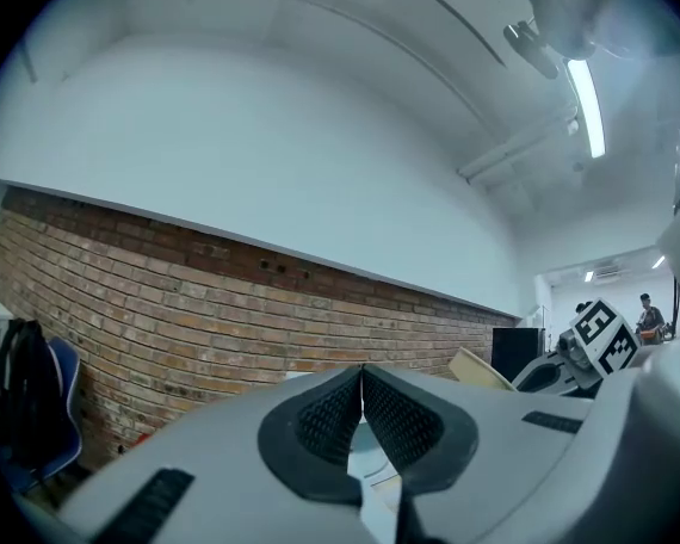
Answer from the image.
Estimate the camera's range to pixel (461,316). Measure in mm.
Around 1332 mm
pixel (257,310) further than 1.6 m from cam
No
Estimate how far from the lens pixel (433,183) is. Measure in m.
Around 1.306 m
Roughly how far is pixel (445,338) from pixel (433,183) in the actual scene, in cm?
Around 127.0 cm
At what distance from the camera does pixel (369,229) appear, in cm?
Around 90.0 cm
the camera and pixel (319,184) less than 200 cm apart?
Yes
